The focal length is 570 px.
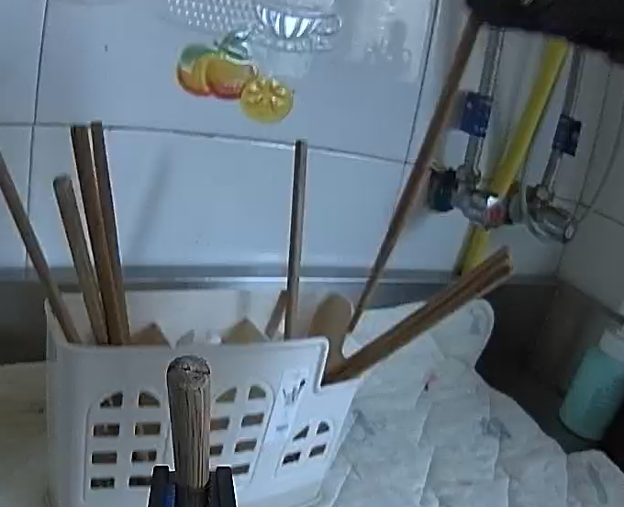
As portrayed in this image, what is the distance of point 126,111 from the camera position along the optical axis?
38.5 cm

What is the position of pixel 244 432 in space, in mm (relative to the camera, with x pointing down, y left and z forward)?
(102, 37, 311)

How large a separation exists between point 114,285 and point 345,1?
326 mm

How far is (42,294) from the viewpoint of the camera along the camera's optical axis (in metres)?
0.377

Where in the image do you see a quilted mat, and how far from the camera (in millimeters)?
[465, 482], 446 millimeters

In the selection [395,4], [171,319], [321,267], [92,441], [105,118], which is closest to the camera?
[92,441]

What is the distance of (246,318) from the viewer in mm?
358

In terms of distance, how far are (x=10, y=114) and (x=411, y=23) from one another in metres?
0.347

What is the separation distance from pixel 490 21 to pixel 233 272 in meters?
0.304

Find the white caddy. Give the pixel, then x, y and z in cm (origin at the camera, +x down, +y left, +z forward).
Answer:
[130, 375], at (5.8, 8.7, 26.0)

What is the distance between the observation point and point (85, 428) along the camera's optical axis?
10.28 inches

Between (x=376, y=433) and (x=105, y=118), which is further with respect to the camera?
(x=376, y=433)

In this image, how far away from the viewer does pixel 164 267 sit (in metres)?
0.443

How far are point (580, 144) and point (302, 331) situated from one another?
20.01 inches

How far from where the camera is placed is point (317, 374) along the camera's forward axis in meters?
0.325

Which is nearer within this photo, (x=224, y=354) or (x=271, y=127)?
(x=224, y=354)

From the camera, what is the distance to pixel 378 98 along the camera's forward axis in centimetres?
49.5

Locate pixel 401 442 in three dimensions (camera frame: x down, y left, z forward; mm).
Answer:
(164, -84, 484)

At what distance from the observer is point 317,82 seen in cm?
45.8
